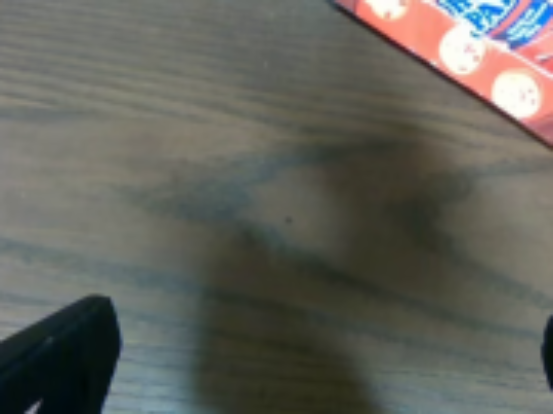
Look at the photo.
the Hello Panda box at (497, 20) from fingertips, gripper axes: 7.2 centimetres right; 3.7 centimetres up; 13.3 centimetres forward
